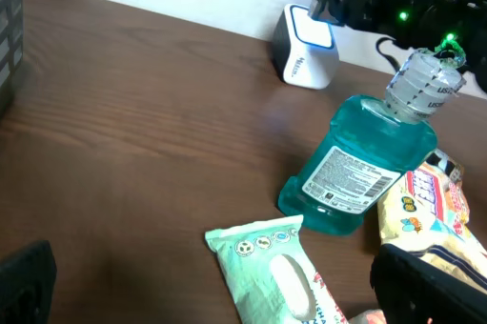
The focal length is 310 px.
shift to point the fingers at the green packet: right 0.039 m; down 0.100 m
forward reach from the fingertips to the green packet: 0.072 m
fingertip plane to the blue mouthwash bottle: 0.132 m
the blue mouthwash bottle L/R of the jaws: right
